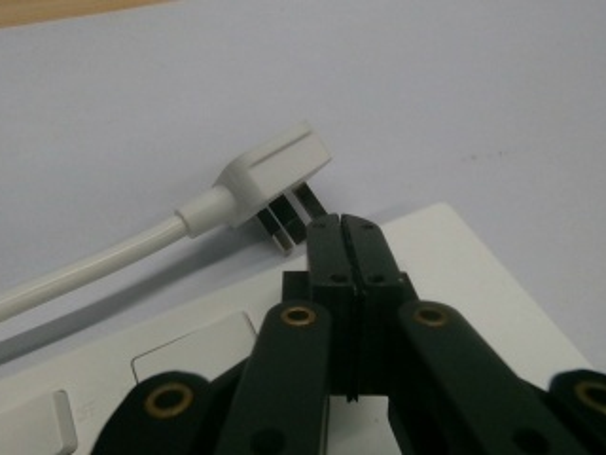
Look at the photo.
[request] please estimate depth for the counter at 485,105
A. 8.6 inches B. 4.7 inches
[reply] A
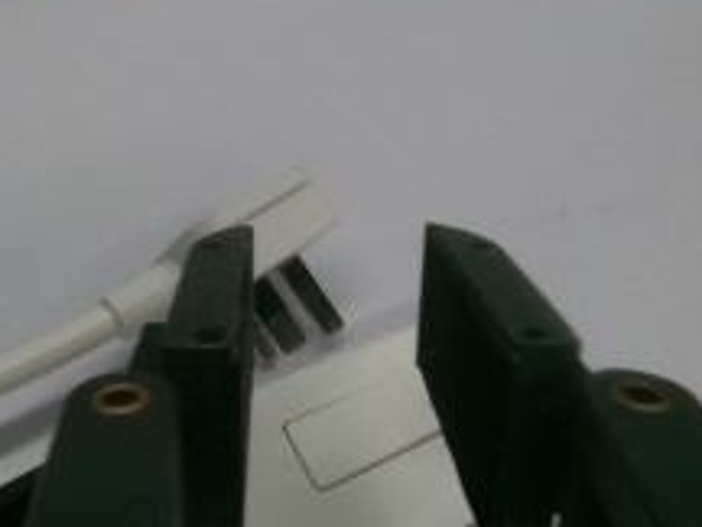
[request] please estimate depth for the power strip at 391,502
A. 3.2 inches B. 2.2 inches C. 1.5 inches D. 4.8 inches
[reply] D
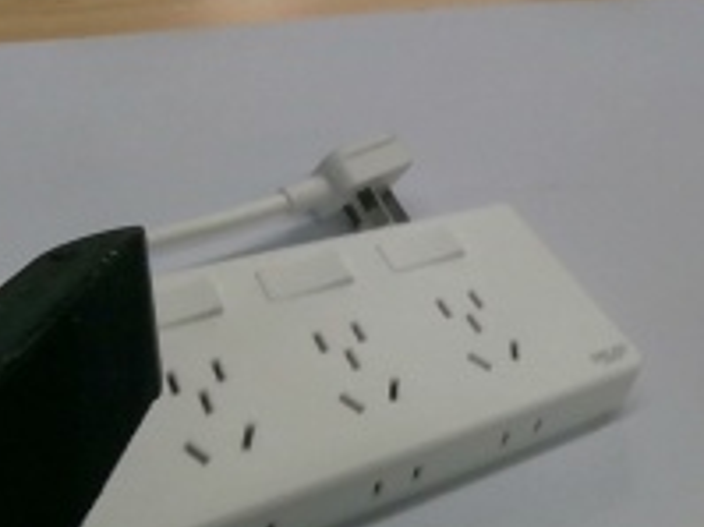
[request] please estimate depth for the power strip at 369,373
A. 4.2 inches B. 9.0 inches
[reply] B
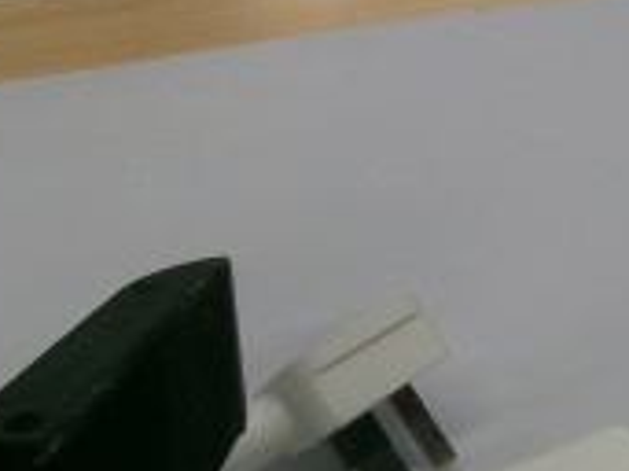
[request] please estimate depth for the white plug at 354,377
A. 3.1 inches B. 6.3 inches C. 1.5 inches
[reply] B
